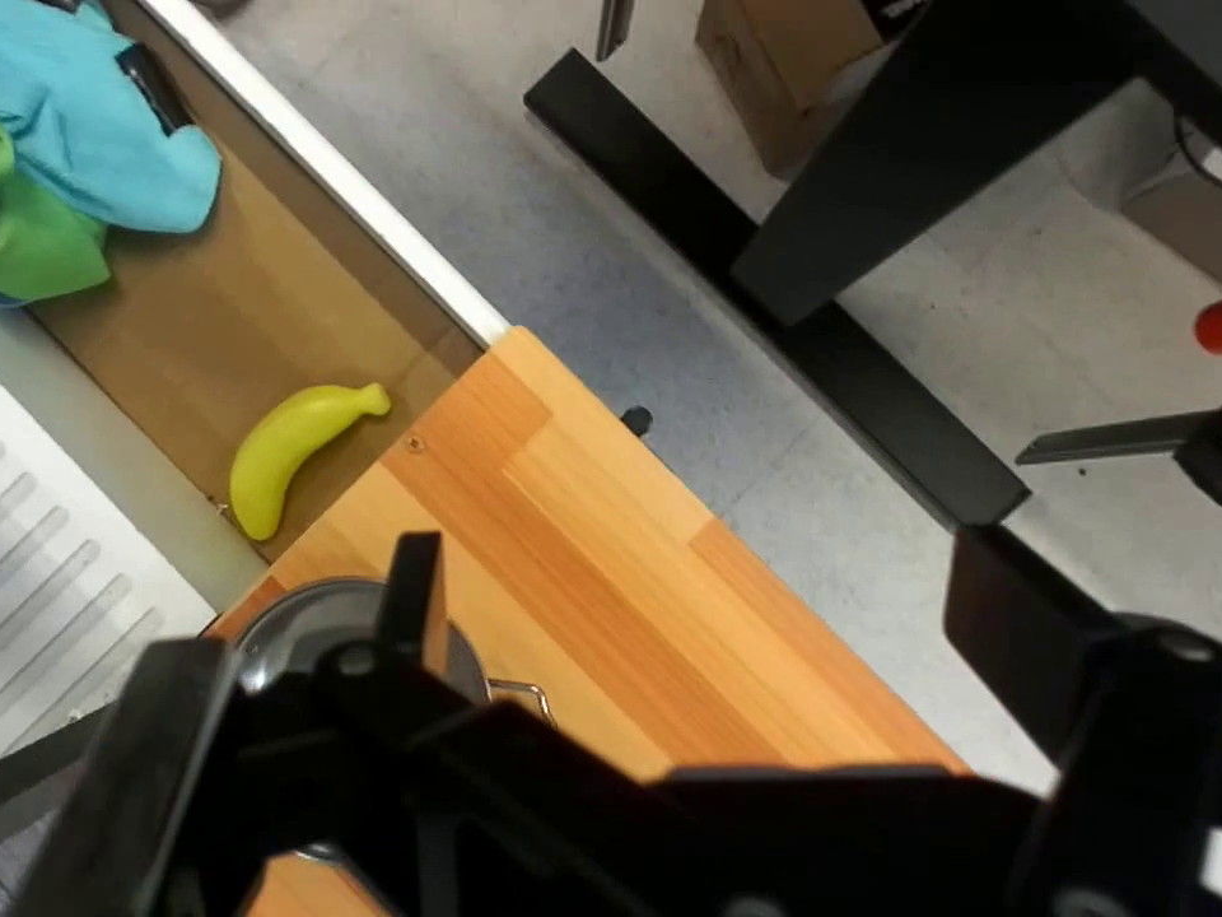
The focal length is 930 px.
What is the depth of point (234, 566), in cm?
42.3
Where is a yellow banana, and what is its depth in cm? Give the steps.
Location: (288, 448)
Edges: (232, 515), (352, 387)
Span in the image = sqrt((352 - 232)^2 + (515 - 387)^2) = 175 px
Real span ≈ 8.4 cm
Distance = focal length * real span / span in the image = 930 * 8.4 / 175 = 44.6 cm
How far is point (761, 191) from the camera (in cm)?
102.8
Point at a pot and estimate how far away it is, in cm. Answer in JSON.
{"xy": [306, 619], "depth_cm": 34.8}
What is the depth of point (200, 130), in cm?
46.9
